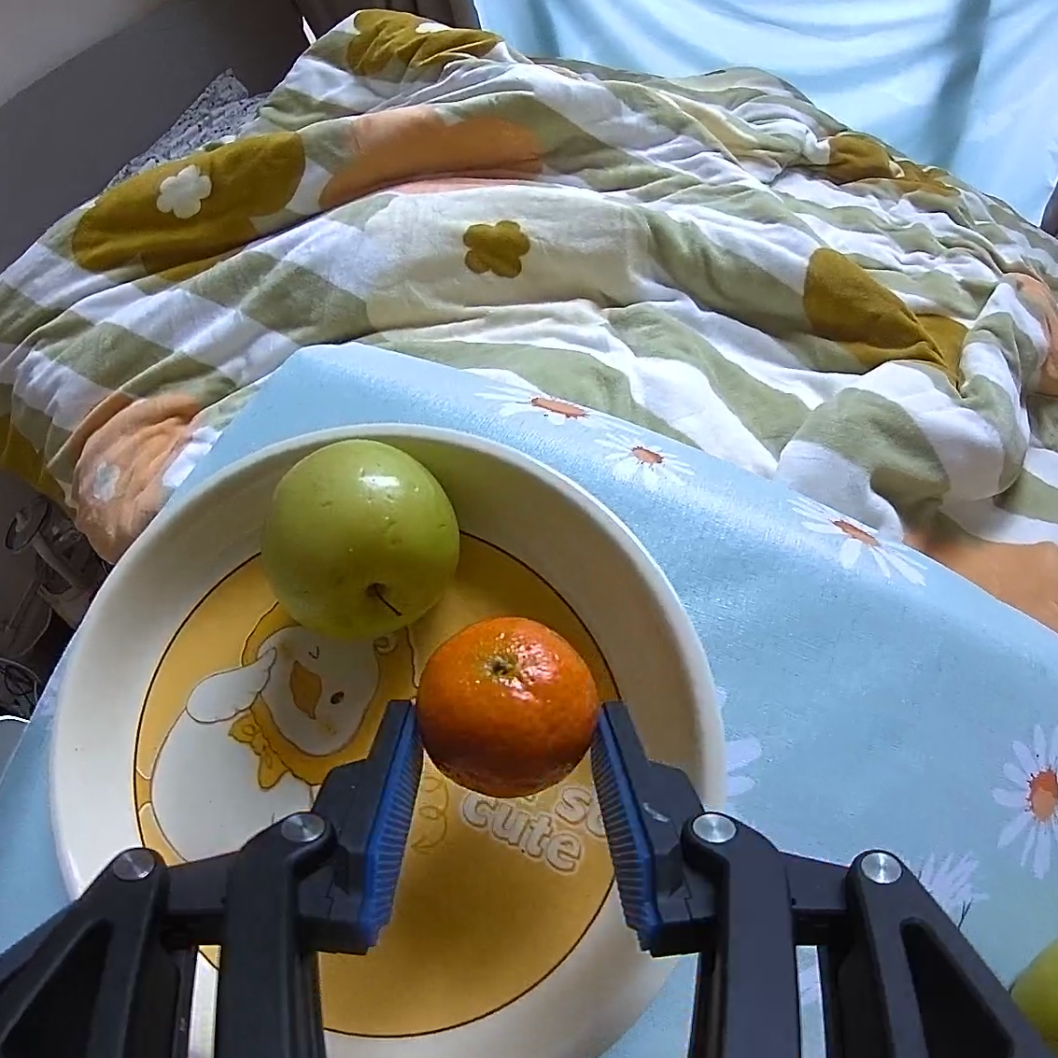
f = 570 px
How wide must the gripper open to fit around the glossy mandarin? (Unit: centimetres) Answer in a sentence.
From the image, the width of the glossy mandarin is estimated at 3.7 cm.
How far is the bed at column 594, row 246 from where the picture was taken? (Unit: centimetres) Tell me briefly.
The depth of the bed is 47.1 cm.
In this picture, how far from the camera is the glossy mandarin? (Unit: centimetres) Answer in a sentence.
In camera coordinates, the glossy mandarin has a depth of 10.2 cm.
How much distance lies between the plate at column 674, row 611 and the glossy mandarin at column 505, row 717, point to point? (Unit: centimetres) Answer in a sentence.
The 3D distance between the plate and the glossy mandarin comes to 5.4 cm.
